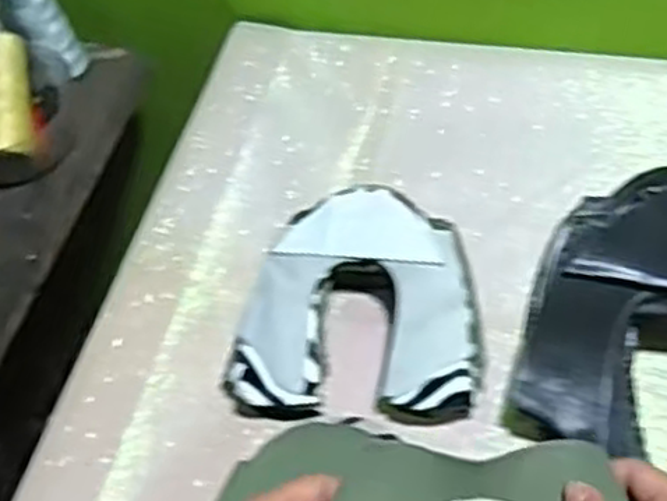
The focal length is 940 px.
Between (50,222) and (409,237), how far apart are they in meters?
0.325

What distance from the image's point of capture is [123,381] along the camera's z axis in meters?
0.694

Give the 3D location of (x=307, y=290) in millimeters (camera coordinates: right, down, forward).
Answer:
(-16, 27, 647)

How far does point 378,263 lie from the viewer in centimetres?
64.3

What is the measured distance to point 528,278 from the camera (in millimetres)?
672

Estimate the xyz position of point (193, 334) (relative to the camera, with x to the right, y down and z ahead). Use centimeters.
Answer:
(-9.7, 5.8, 68.8)

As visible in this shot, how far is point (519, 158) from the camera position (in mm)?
740

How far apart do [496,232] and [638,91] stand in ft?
0.583

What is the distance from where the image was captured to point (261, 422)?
66.5cm

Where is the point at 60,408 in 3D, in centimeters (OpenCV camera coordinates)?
(-18.4, 10.6, 67.8)

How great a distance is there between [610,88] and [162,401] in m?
0.419

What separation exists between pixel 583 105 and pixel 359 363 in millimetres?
277

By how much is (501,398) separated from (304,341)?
5.41 inches

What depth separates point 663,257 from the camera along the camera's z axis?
577 millimetres

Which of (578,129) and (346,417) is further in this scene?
(578,129)

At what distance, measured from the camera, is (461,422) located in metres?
0.632

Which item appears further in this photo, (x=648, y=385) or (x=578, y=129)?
(x=578, y=129)

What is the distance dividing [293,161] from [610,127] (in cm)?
25.8

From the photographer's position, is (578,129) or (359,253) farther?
(578,129)

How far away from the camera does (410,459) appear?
1.842 ft

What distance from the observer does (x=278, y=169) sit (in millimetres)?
772
